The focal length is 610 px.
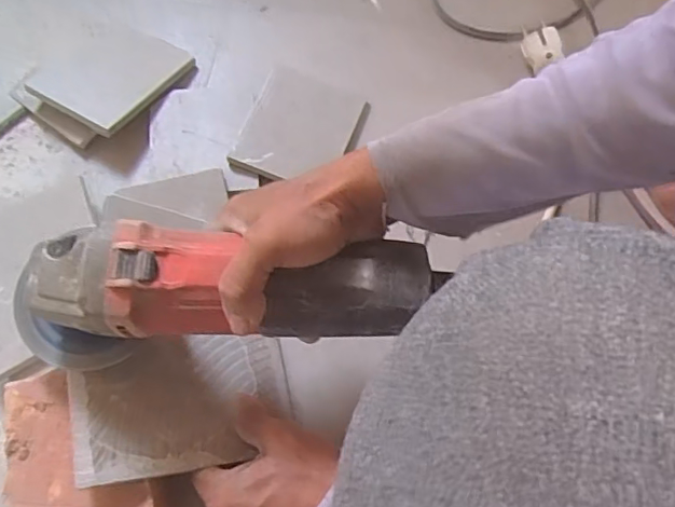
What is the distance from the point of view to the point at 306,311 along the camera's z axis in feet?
1.150

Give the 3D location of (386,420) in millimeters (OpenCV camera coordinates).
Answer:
(10, 34, 123)

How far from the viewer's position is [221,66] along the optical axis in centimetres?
57.6

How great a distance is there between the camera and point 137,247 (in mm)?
342

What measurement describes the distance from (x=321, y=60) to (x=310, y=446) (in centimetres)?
36.8

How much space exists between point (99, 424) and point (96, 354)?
0.148 ft

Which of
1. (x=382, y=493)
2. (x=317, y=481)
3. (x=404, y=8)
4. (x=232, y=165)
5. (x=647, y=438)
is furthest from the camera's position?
(x=404, y=8)

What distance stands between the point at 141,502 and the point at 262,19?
44.1 centimetres

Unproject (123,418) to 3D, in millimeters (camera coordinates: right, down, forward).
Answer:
(-141, 108, 399)

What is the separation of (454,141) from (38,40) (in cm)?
44.6

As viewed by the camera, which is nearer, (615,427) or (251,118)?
(615,427)

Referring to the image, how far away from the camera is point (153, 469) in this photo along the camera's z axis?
39.2cm

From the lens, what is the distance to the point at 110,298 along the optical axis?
0.335 m

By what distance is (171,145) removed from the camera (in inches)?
21.18

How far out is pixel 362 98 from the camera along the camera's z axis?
58.5 cm

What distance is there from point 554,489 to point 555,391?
0.014 metres

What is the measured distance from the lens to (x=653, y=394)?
0.088 meters

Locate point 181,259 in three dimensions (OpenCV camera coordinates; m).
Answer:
(-0.089, 0.003, 0.346)

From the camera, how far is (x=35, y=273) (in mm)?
362

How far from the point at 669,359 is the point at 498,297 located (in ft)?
0.095

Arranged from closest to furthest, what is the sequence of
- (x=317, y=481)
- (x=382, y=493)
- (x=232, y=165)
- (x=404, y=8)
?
(x=382, y=493)
(x=317, y=481)
(x=232, y=165)
(x=404, y=8)

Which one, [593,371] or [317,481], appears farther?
[317,481]

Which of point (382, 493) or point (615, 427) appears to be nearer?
point (615, 427)
